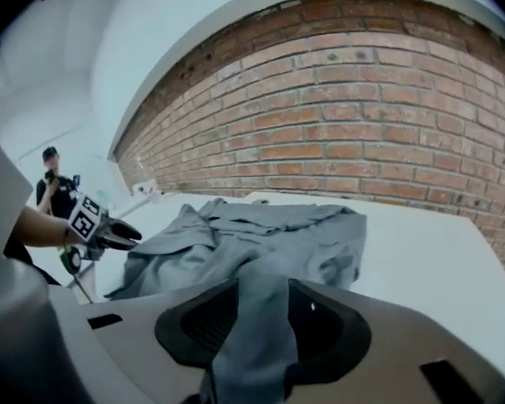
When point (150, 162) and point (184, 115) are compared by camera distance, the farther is point (150, 162).
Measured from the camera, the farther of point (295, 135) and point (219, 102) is point (219, 102).
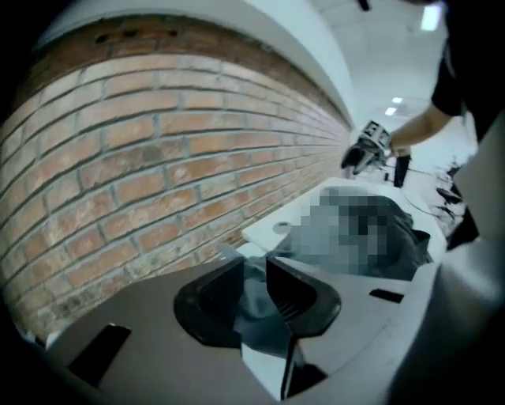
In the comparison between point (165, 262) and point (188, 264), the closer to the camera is point (165, 262).
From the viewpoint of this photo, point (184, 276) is 6 centimetres away.
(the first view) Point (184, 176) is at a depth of 89 centimetres.
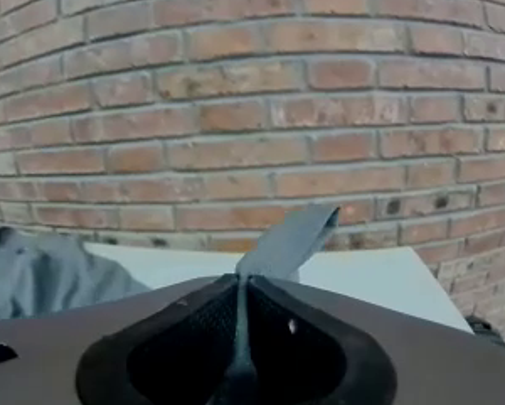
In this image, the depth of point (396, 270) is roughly 33 centimetres.
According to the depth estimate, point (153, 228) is 47 centimetres from the camera.
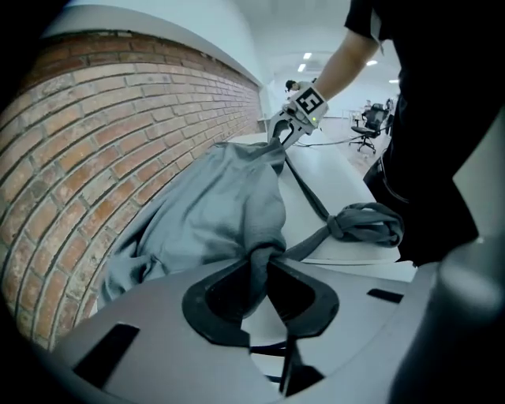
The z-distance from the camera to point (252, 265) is 10 centimetres.
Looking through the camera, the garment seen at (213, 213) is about 20 centimetres away.
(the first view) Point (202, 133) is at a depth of 64 centimetres.
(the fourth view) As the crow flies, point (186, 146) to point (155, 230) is 51 centimetres.
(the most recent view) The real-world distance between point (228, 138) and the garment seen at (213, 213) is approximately 93 centimetres.
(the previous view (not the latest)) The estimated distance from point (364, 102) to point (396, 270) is 26 centimetres.
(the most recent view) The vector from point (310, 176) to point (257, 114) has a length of 222 centimetres.
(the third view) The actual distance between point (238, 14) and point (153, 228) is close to 41 centimetres.
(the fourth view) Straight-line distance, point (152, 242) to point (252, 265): 18 centimetres.
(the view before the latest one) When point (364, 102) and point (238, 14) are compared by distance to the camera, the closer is point (238, 14).
